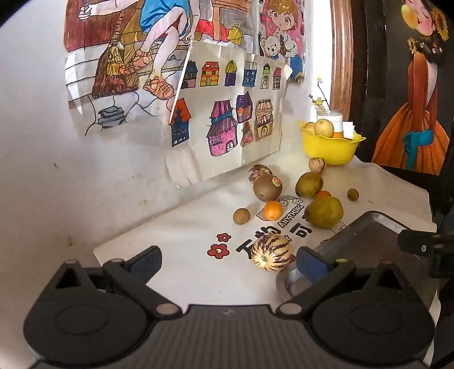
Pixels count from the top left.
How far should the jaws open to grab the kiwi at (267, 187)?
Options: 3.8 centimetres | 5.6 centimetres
5.6 centimetres
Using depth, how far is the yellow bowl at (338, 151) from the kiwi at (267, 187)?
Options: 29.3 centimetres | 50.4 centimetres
29.3 centimetres
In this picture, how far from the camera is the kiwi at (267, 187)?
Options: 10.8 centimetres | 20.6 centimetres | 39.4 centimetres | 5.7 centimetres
39.4 centimetres
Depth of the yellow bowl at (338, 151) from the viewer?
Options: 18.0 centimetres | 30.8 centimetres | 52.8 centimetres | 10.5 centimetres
52.8 centimetres
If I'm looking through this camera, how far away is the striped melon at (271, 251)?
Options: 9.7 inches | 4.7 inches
9.7 inches
